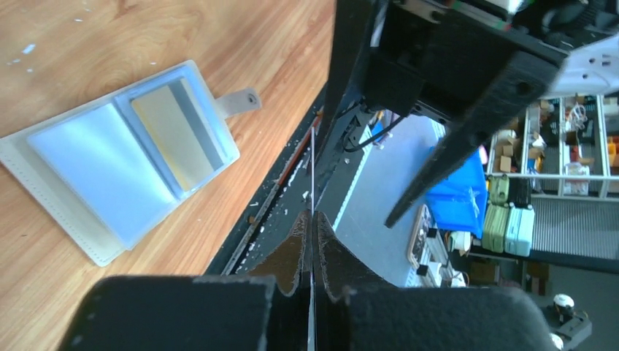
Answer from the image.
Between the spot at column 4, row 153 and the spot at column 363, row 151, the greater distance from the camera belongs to the spot at column 363, row 151.
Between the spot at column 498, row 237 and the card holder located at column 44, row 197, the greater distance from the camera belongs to the spot at column 498, row 237.
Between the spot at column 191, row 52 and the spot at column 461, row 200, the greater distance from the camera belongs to the spot at column 461, row 200.
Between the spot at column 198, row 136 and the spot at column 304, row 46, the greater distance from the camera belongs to the spot at column 304, row 46.
